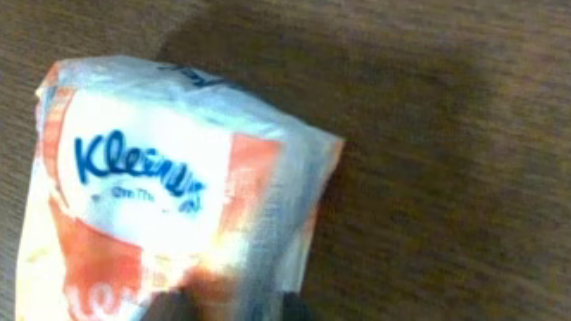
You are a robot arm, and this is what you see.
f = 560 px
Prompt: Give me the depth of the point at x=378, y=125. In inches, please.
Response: approx. 4.0 in

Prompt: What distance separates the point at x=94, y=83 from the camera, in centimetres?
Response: approx. 9.4 cm

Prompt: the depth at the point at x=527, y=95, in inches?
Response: approx. 3.6 in

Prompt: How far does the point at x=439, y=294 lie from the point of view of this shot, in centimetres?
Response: approx. 9.9 cm

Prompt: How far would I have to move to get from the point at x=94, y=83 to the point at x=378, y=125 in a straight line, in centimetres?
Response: approx. 5.0 cm

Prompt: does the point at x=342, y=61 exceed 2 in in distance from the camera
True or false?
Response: true

